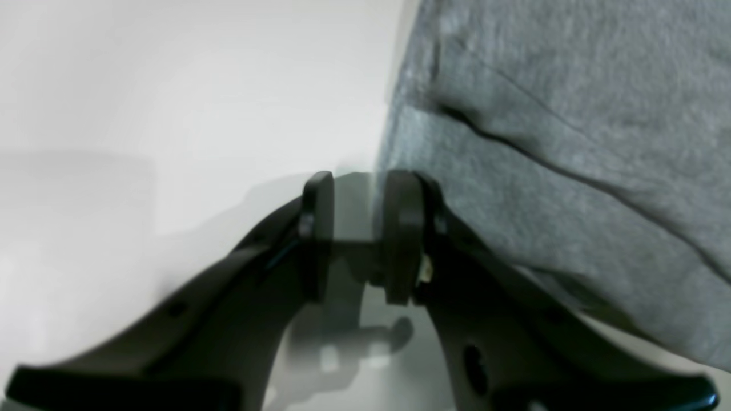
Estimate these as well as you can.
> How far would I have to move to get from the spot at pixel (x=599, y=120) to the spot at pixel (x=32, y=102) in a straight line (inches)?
8.5 inches
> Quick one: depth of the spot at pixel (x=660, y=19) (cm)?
15.3 centimeters
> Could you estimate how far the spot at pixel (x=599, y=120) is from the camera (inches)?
5.6 inches
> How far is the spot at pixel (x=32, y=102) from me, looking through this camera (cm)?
9.3 centimeters
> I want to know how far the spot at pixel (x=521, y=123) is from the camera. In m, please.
0.129 meters
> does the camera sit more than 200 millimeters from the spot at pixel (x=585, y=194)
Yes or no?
No
